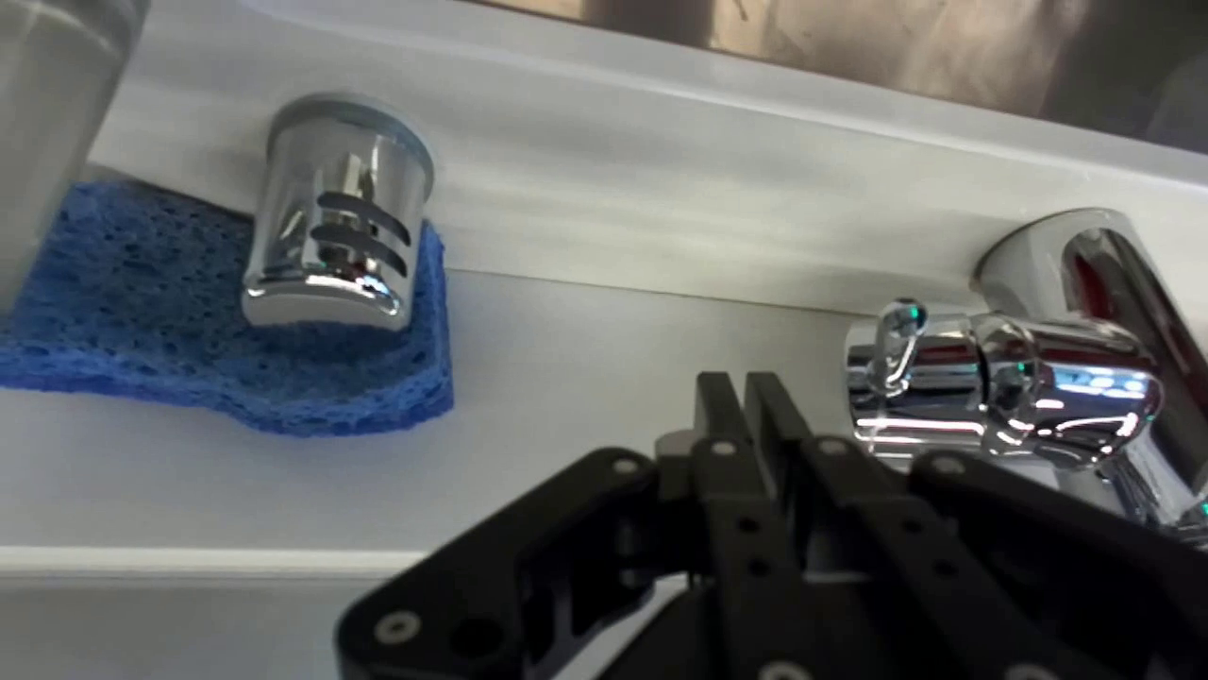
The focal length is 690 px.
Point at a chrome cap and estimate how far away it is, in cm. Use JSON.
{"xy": [341, 217], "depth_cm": 16.6}
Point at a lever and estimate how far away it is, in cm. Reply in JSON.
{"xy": [894, 347], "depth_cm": 20.4}
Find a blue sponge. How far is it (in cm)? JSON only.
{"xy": [227, 322], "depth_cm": 18.7}
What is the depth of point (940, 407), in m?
0.20
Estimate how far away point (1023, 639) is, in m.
0.07
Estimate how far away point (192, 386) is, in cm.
17.9
